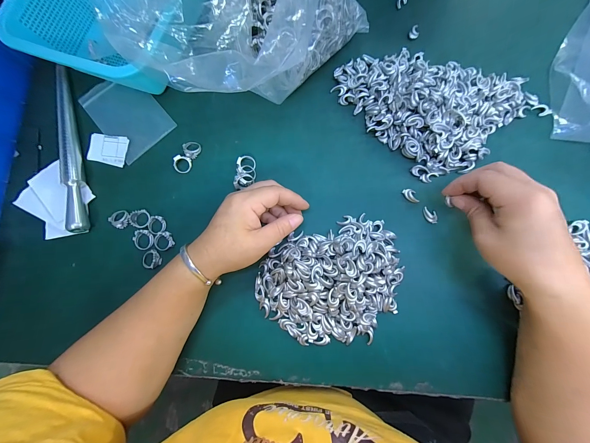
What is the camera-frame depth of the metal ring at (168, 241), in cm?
29.8
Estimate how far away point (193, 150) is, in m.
0.310
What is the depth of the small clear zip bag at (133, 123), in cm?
33.4
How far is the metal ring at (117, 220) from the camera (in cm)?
30.5
